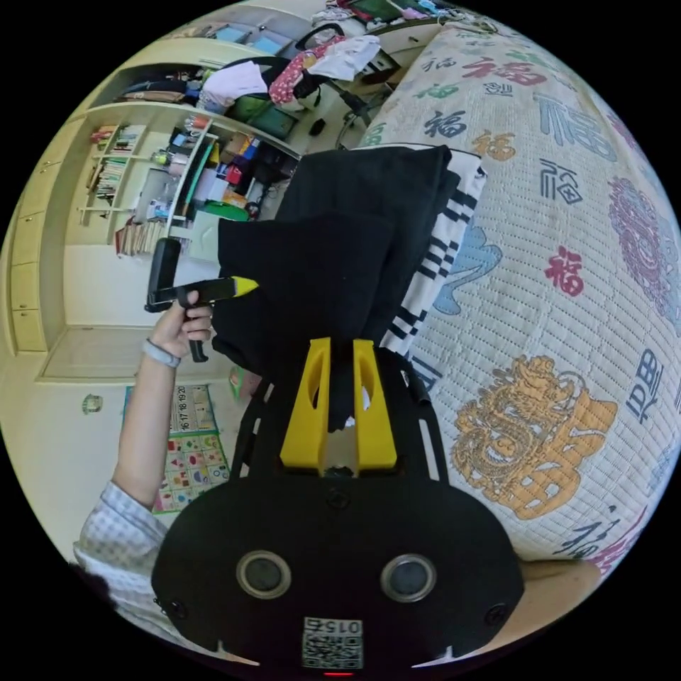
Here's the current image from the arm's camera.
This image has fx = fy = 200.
**Question:** What's the camera's distance to the surface at (423,335)? [millimetres] Just the number.
**Answer:** 159

**Question:** Which is farther out, the surface at (417,291) or the surface at (268,272)?
**Answer:** surface at (268,272)

**Question:** Not the pixel distance, the real one: how far is the surface at (417,291) from the surface at (489,445)? [millimetres] Just the number.
**Answer:** 133

**Question:** distance camera the surface at (423,360)
[millimetres] Just the number.
**Answer:** 157

**Question:** Camera distance of the surface at (415,318)? [millimetres] Just the number.
**Answer:** 158

